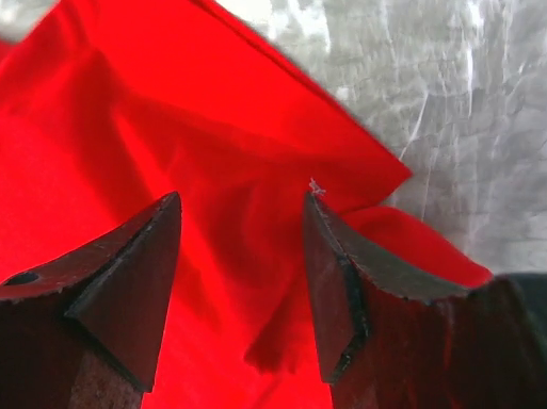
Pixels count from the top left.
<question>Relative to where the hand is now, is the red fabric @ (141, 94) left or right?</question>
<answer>Left</answer>
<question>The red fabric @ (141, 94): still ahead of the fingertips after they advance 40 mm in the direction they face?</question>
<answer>Yes</answer>
